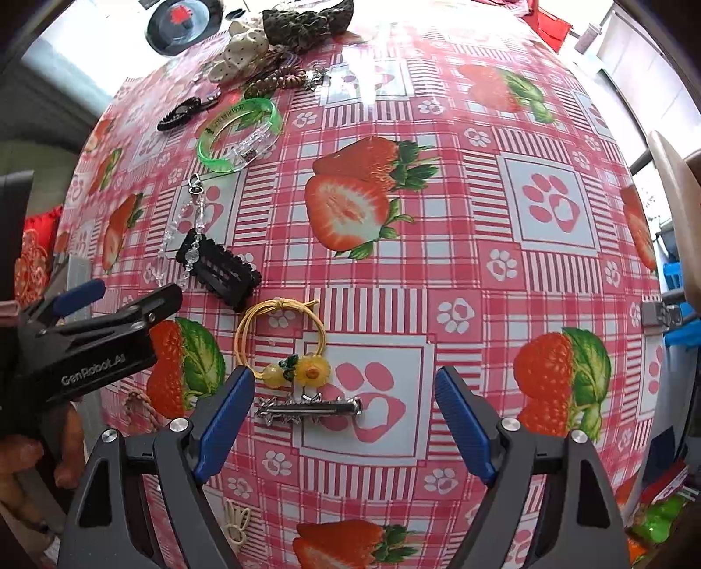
1. What's the camera depth reading for point (356,203)? Answer in cm. Roughly is fine. Format: JSON
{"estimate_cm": 16}
2. Work out how far point (255,128) is from the camera's viewpoint. Answer in cm. Roughly is fine. Format: JSON
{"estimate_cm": 19}
3. camera to point (258,258) longer than camera to the silver barrette @ (309,409)? Format: JSON
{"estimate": true}
4. How far off is point (262,135) from whoever took this picture? Answer in cm. Roughly is fine. Format: JSON
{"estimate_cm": 17}
5. Need depth of point (288,236) from the camera. Answer in cm. Roughly is fine. Format: JSON
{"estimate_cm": 16}
6. What's the depth of point (569,342) in this frame? Answer in cm. Roughly is fine. Format: JSON
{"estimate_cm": 12}
